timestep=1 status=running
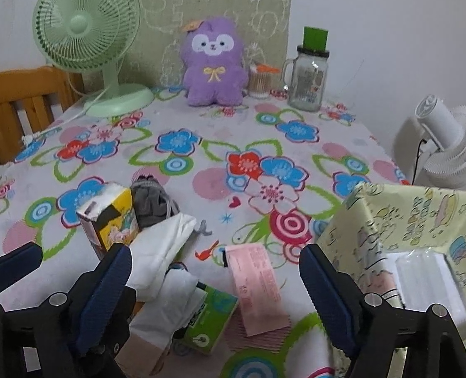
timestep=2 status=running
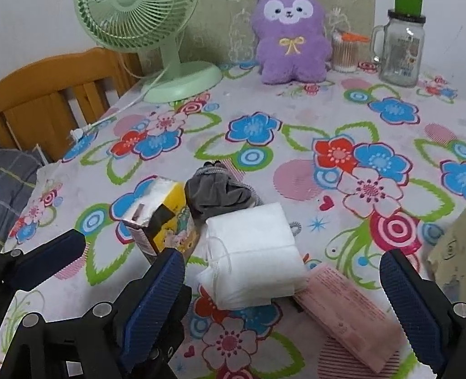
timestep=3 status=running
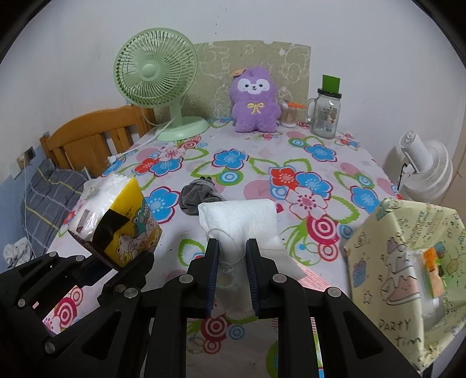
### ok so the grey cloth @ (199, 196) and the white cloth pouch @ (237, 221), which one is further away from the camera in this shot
the grey cloth

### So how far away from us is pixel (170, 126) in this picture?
0.49 metres

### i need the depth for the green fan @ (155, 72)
0.30 metres

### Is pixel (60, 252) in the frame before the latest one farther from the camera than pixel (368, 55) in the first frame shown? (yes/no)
no

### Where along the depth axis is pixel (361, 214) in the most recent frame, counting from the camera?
0.24 metres

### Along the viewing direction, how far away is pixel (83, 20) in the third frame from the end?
0.31 metres

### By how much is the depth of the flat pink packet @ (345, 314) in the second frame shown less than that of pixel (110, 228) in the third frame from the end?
0.03 metres

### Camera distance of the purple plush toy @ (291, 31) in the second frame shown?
0.43 metres

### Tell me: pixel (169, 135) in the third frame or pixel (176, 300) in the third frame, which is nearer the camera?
pixel (176, 300) in the third frame

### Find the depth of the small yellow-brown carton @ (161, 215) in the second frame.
0.20 metres

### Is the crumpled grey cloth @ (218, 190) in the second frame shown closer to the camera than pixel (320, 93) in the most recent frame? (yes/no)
yes

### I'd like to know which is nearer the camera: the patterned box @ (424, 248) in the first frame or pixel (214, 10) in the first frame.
the patterned box @ (424, 248) in the first frame

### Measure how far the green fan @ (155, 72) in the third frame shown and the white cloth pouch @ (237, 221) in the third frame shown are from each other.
0.39 metres

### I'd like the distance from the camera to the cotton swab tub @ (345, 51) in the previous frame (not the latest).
0.46 metres

